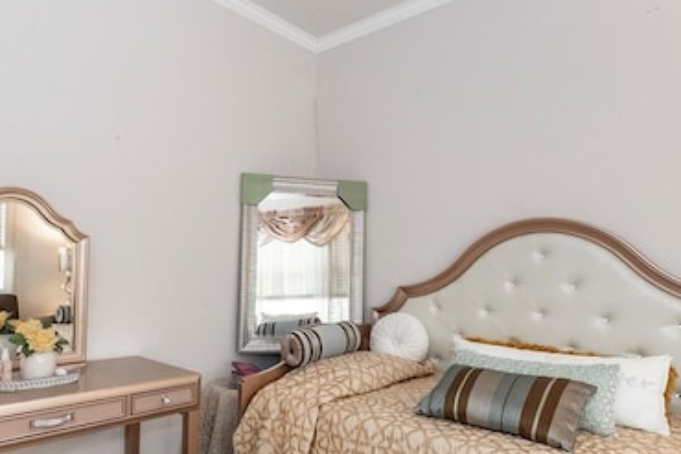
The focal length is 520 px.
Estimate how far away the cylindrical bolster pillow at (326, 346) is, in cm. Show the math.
Edges: (281, 352), (360, 329)
Physical size ~ 39.4 cm
Size in pixels = sqrt((360 - 281)**2 + (352 - 329)**2) = 82 px
Depth = focal length * physical size / size in pixels = 520 * 39.4 / 82 = 249.9 cm
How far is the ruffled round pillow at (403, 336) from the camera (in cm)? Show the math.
Edges: (370, 336), (429, 336)
Physical size ~ 30.9 cm
Size in pixels = 429 - 370 = 59 px
Depth = focal length * physical size / size in pixels = 520 * 30.9 / 59 = 272.3 cm
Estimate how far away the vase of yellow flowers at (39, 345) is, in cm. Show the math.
Edges: (36, 319), (36, 379)
Physical size ~ 22.5 cm
Size in pixels = 379 - 319 = 60 px
Depth = focal length * physical size / size in pixels = 520 * 22.5 / 60 = 195.0 cm
